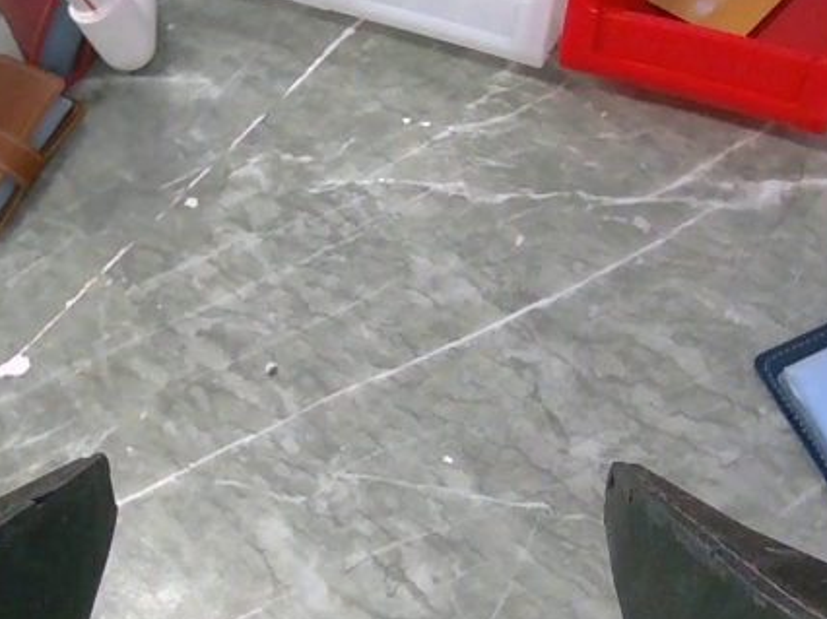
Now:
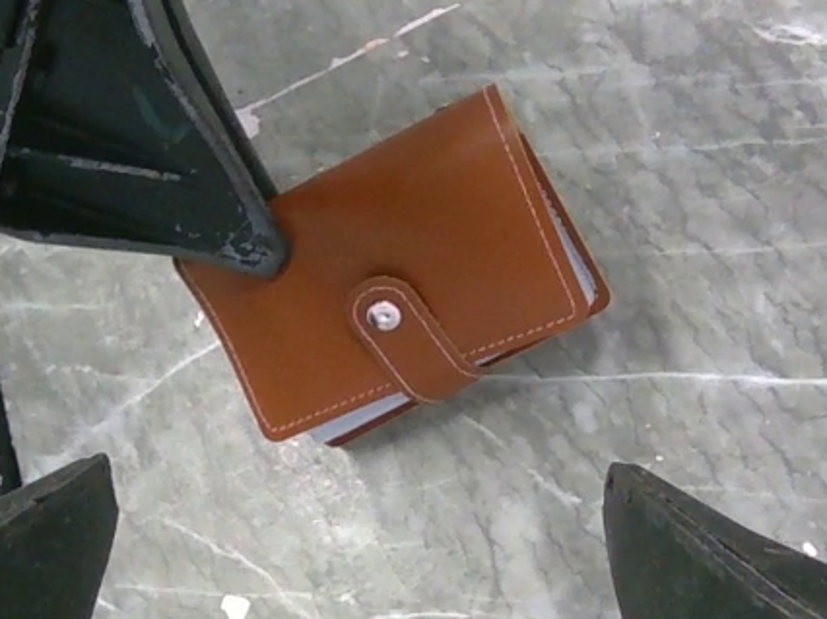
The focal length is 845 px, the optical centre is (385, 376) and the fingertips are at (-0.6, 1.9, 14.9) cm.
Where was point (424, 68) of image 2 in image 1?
[125, 285]
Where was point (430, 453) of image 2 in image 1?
[203, 513]
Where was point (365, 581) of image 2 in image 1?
out of view
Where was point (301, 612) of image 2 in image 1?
out of view
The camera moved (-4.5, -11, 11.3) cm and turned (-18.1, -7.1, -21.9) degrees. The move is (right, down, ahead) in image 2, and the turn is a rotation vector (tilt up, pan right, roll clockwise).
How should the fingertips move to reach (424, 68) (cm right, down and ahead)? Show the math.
Match in image 1: (125, 285)
Lens distortion: small
Without the rotation = (125, 285) rotated by (18.1, 7.1, 21.9) degrees = (323, -73)
Disparity in y = -73 - 68 = -141 px
Pixels from centre = -73 - 376 = -449 px
Depth = (focal length · move down - pixels from centre · move ahead) / disparity = (845 · (-11) - (-449) · 11.3) / (-141) = (-9295 - (-5073.7)) / (-141) = -4221.3 / (-141) = 29.9 cm
Right of the camera = (x - centre x) · depth / focal length = (424 - 385) · 29.9 / 845 = 1.4 cm
Down from the camera = (y - centre y) · depth / focal length = (68 - 376) · 29.9 / 845 = -10.9 cm
Offset = (right, down, depth) - fingertips = (1.4, -10.9, 29.9) - (-0.6, 1.9, 14.9) = (2.0, -12.8, 15.0) cm
If I closed now, would that point be between the fingertips? no
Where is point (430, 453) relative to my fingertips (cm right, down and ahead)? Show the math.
Match in image 1: (203, 513)
Lens distortion: small
Without the rotation = (203, 513) rotated by (18.1, 7.1, 21.9) degrees = (321, 192)
Disparity in y = 192 - 453 = -261 px
Pixels from centre = 192 - 376 = -184 px
Depth = (focal length · move down - pixels from centre · move ahead) / disparity = (845 · (-11) - (-184) · 11.3) / (-261) = (-9295 - (-2079.2)) / (-261) = -7215.8 / (-261) = 27.6 cm
Right of the camera = (x - centre x) · depth / focal length = (430 - 385) · 27.6 / 845 = 1.5 cm
Down from the camera = (y - centre y) · depth / focal length = (453 - 376) · 27.6 / 845 = 2.5 cm
Offset = (right, down, depth) - fingertips = (1.5, 2.5, 27.6) - (-0.6, 1.9, 14.9) = (2.1, 0.6, 12.7) cm
If I closed now, would that point be between the fingertips? no
